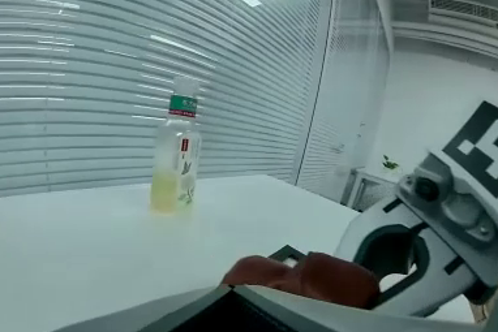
<question>Could you figure out which of the rust-red cloth at pixel [323, 277] and the bottle at pixel [176, 141] is farther away?</question>
<answer>The farther one is the bottle.</answer>
<question>How far should the jaws open to grab the bottle at pixel [176, 141]?</question>
<answer>Best guess: 6.9 centimeters.</answer>
